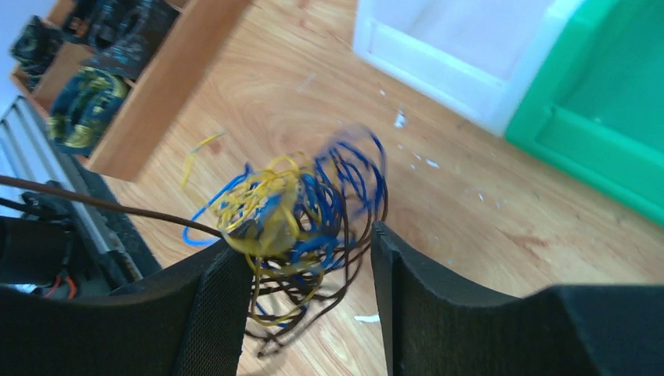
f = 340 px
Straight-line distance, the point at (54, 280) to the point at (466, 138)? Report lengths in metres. Close to 0.404 m.
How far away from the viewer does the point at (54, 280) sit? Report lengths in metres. Somewhere near 0.334 m.
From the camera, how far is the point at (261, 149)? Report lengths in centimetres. 29.4 cm or so.
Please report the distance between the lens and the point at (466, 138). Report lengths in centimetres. It's 22.6 cm away.
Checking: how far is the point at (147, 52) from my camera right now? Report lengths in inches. It's 11.9 in away.
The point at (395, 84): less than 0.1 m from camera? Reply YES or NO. NO
